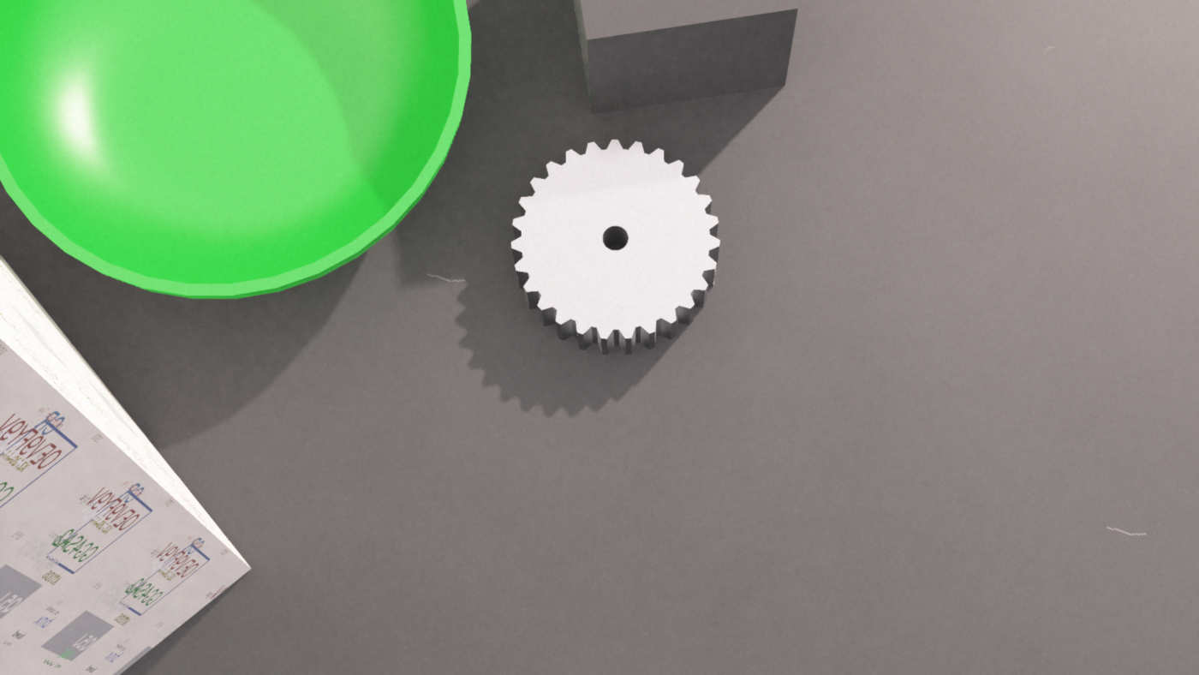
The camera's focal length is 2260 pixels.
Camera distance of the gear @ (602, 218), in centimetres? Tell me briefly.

Its depth is about 58 centimetres.

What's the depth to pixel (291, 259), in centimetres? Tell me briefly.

Pixel (291, 259) sits about 58 centimetres away.

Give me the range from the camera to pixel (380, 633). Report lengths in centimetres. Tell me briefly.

About 57 centimetres from the camera.

